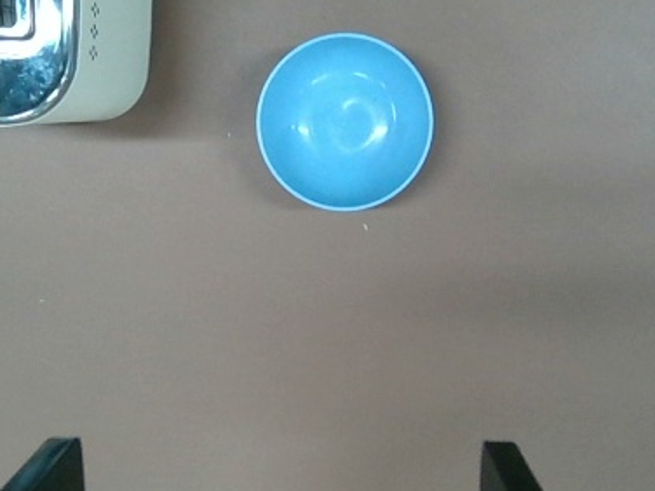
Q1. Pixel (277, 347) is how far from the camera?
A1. 61.1 cm.

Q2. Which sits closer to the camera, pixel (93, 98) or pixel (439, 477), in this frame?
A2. Pixel (93, 98).

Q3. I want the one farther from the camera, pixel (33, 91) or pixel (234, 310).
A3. Pixel (234, 310).

